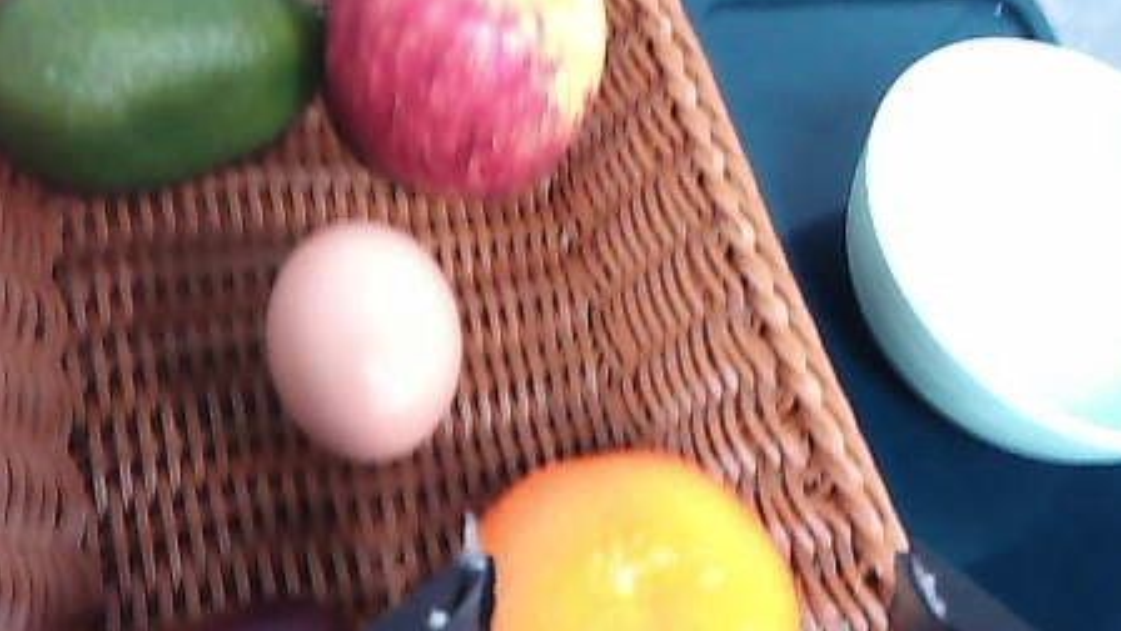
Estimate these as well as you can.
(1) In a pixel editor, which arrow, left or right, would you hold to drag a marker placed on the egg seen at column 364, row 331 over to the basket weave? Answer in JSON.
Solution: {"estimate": "left"}
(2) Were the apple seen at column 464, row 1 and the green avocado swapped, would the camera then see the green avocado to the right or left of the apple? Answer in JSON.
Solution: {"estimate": "right"}
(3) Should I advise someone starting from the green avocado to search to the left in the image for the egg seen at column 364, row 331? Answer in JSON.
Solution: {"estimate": "no"}
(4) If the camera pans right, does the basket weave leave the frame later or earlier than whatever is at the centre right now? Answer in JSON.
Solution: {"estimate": "earlier"}
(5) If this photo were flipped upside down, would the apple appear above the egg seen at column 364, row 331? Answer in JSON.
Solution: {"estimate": "no"}
